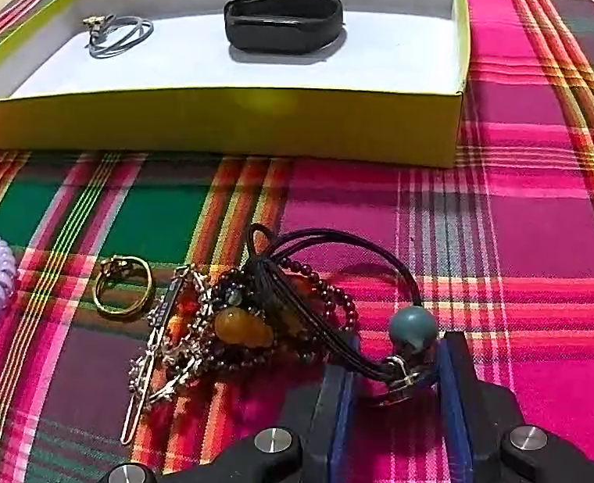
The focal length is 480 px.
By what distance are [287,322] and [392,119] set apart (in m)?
0.08

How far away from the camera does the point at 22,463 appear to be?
0.397 ft

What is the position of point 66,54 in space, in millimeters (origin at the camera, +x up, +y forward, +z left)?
(126, 294, 169)

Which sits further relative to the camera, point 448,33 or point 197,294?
point 448,33

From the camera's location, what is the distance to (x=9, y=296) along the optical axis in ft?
0.53

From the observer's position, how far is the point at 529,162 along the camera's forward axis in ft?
0.55

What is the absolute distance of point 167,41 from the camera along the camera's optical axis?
0.27 meters

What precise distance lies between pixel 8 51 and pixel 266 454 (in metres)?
0.31

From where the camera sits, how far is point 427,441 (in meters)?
0.11

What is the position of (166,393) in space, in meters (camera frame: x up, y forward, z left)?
(-0.041, 0.123, 0.037)

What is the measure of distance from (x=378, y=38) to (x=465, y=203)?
4.92 inches

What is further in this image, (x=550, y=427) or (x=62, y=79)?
(x=62, y=79)

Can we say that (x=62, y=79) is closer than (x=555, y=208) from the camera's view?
No

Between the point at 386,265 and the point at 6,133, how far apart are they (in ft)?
0.67

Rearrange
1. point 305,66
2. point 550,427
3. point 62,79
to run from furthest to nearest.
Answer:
point 62,79, point 305,66, point 550,427

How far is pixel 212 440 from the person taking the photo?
0.12 m

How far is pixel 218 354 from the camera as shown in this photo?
12.6 cm

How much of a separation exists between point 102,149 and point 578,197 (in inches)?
8.01

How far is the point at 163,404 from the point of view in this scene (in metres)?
0.13

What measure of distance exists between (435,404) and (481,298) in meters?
0.04

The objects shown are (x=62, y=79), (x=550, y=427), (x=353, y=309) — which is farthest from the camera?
(x=62, y=79)

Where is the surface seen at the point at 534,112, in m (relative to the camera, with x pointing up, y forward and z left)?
(0.057, 0.187, -0.103)

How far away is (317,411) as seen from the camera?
8.5cm
